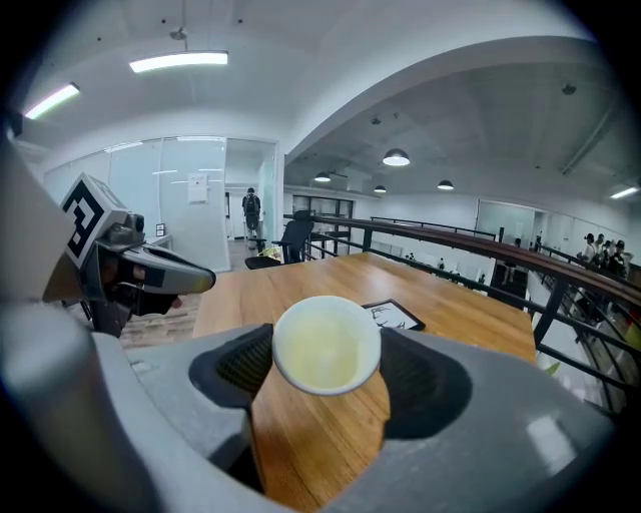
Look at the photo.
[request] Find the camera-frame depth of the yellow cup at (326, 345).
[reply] 0.09 m
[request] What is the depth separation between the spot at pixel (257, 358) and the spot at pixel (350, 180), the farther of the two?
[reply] 5.28 m
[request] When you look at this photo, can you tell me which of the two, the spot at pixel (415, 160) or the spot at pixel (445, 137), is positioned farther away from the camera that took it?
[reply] the spot at pixel (415, 160)
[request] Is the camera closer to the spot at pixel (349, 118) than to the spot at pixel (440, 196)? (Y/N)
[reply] Y
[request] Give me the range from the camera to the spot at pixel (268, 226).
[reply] 3.13 m
